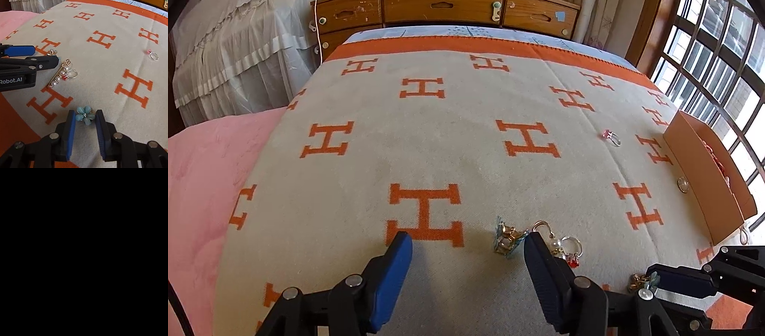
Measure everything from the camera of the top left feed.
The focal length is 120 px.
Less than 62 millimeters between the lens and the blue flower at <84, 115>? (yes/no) no
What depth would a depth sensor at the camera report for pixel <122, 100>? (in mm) The range from the camera to pixel <122, 100> is 136 millimeters.
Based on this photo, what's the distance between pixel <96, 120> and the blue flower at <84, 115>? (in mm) The blue flower at <84, 115> lies at a distance from pixel <96, 120> of about 16 millimeters.
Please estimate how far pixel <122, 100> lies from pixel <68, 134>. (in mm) The segment joining pixel <122, 100> and pixel <68, 134> has a length of 82 millimeters.
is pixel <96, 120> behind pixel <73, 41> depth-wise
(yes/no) no
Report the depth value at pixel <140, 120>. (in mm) The depth of pixel <140, 120> is 121 millimeters.
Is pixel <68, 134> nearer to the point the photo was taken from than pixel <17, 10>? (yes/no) yes
